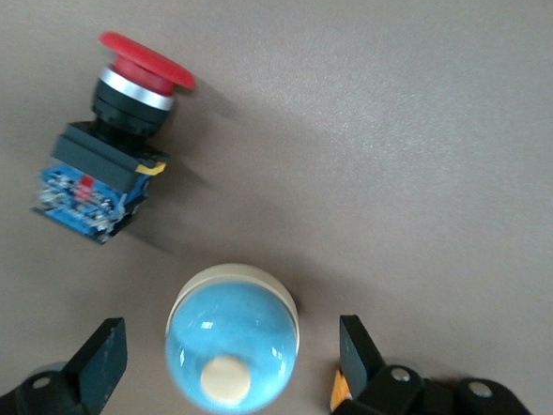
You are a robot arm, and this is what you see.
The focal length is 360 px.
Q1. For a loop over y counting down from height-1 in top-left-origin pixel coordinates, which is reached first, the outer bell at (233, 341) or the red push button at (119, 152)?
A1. the outer bell

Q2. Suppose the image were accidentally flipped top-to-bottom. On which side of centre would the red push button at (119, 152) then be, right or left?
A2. left

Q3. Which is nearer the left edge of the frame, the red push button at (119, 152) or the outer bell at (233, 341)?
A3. the red push button

